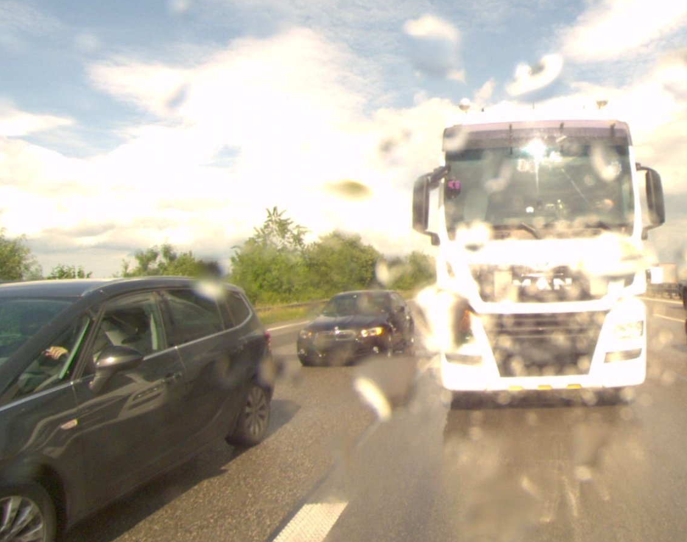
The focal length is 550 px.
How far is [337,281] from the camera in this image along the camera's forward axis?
50806 mm

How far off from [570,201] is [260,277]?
33335 mm

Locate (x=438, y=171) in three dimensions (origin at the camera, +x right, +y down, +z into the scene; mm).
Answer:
(1134, -1146, 6336)

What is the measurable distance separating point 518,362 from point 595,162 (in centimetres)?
255

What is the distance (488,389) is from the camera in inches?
241

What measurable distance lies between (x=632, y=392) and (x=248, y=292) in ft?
93.6

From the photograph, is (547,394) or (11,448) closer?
(11,448)

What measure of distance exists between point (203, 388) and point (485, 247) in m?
3.22

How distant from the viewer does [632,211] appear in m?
5.78

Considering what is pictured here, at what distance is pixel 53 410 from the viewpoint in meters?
3.65

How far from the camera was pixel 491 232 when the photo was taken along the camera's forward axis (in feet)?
23.2

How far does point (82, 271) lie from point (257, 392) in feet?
61.1

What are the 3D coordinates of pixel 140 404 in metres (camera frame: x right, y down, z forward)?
(-1.25, 0.89, 4.19)

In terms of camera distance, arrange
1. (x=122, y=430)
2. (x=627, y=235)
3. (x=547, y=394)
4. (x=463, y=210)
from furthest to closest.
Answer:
(x=463, y=210) > (x=547, y=394) > (x=627, y=235) > (x=122, y=430)

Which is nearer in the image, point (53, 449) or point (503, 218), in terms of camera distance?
point (53, 449)

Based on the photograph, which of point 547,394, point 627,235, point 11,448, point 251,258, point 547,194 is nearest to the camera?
point 11,448

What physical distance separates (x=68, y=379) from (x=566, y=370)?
462cm

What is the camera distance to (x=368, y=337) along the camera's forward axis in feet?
34.8

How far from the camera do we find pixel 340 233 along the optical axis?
214ft

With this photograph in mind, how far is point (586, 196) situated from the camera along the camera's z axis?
768 cm

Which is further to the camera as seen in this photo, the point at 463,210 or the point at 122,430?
the point at 463,210

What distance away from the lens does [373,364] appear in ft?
35.0

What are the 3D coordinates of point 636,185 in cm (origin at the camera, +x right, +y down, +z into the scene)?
(334, -101, 573)
